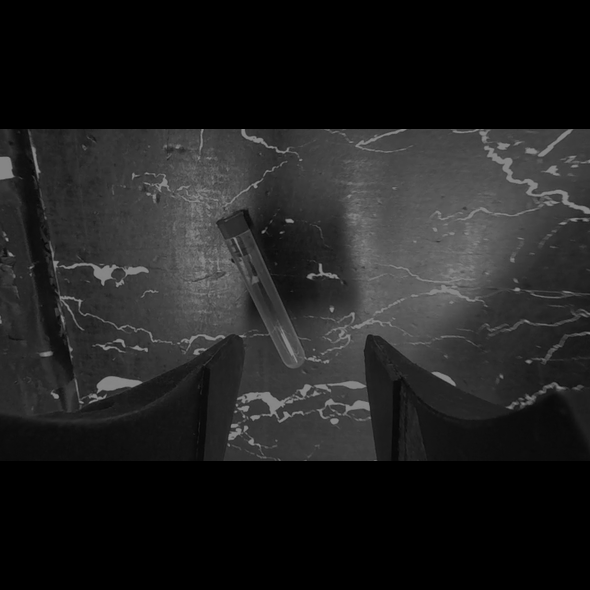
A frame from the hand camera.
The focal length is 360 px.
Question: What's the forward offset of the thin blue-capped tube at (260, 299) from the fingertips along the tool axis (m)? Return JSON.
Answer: {"value_m": 0.034}

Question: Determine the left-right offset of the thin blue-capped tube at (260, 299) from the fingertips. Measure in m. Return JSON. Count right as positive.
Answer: {"right_m": -0.022}

